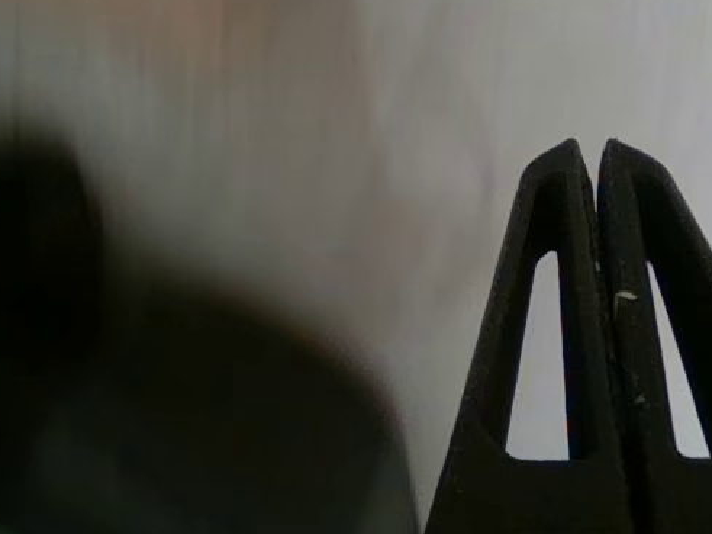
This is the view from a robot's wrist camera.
1. How much further away from here is the spot at 434,196 than the spot at 31,495 in inches? Round it.
Around 5 inches
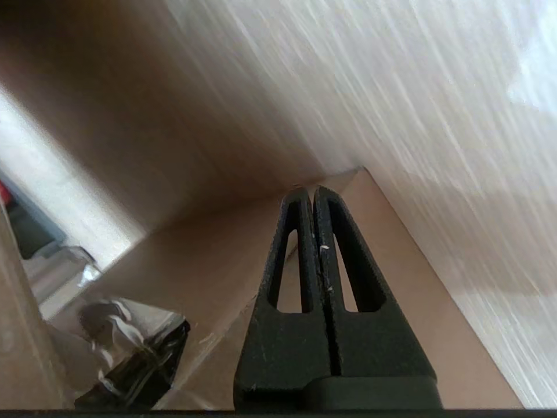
2. How much further away from here is the spot at 23,195 than the spot at 474,17 in inches? Round it.
Around 27 inches
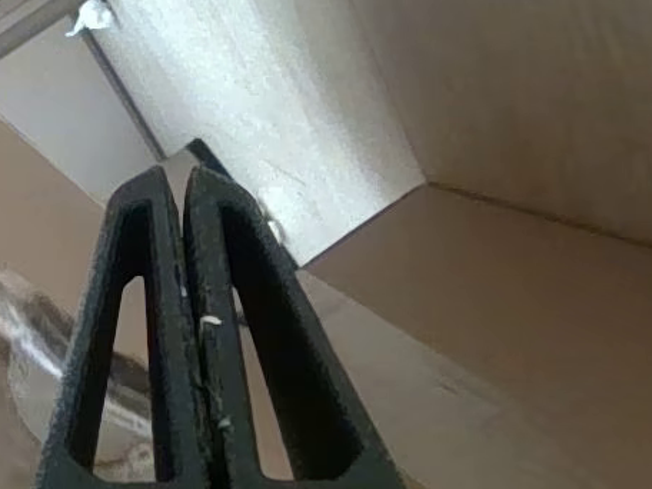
3. How much further away from here is the spot at 423,85 than the spot at 579,352 in inches? Round it.
Around 4 inches
